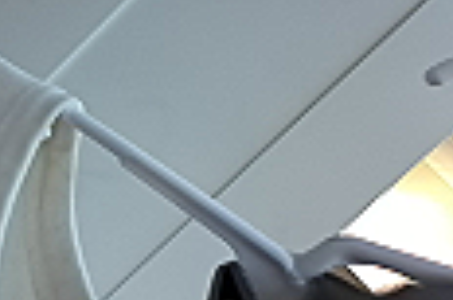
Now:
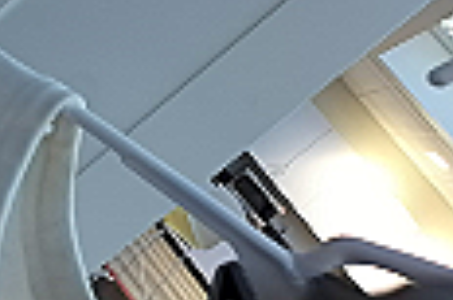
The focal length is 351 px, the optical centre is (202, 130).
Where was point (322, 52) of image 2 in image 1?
[362, 160]
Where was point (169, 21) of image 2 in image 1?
[178, 136]
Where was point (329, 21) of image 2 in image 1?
[369, 123]
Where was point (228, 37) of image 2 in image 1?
[247, 148]
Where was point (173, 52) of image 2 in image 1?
[184, 170]
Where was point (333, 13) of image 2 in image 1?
[373, 114]
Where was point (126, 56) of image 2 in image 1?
[131, 177]
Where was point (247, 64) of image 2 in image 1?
[273, 178]
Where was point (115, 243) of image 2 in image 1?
out of view
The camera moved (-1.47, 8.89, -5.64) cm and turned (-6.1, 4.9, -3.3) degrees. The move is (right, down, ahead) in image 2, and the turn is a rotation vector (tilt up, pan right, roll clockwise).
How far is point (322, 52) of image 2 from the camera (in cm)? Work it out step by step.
In image 1: (362, 160)
Lens distortion: small
Without the rotation = (362, 160) rotated by (6.1, -4.9, 3.3) degrees = (326, 130)
Shift in y = 130 - 52 = 78 px
Pixels from centre = 130 - 130 = 0 px
Depth = (focal length × move down - pixels from centre × move ahead) / shift = (351 × 8.89 - 0 × (-5.64)) / 78 = (3120.39 - 0) / 78 = 3120.39 / 78 = 40.0 cm
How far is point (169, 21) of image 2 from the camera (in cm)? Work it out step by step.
In image 1: (178, 136)
Lens distortion: small
Without the rotation = (178, 136) rotated by (6.1, -4.9, 3.3) degrees = (148, 96)
Shift in y = 96 - 21 = 75 px
Pixels from centre = 96 - 130 = -34 px
Depth = (focal length × move down - pixels from centre × move ahead) / shift = (351 × 8.89 - (-34) × (-5.64)) / 75 = (3120.39 - 191.76) / 75 = 2928.63 / 75 = 39.0 cm
